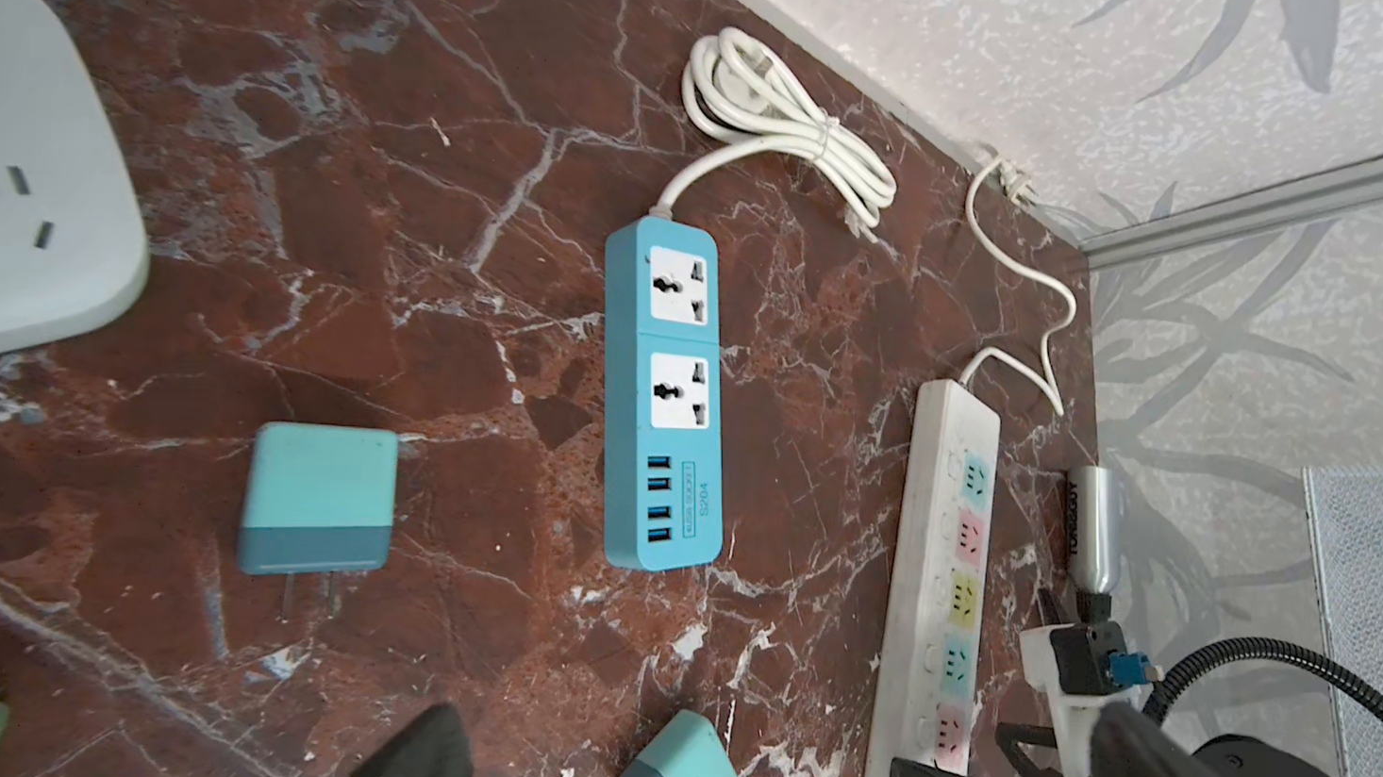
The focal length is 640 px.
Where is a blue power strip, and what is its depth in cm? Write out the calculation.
Pixel: (660, 533)
Opposite edges: (606, 394), (719, 394)
Apparent size = 719 - 606 = 113 px
Real size ~ 5.6 cm
Depth = focal length * real size / apparent size = 640 * 5.6 / 113 = 31.7 cm
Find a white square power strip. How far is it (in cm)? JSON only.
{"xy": [924, 714], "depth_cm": 41.6}
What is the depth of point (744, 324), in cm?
38.6
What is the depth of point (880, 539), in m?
0.45
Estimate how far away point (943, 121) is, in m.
0.59
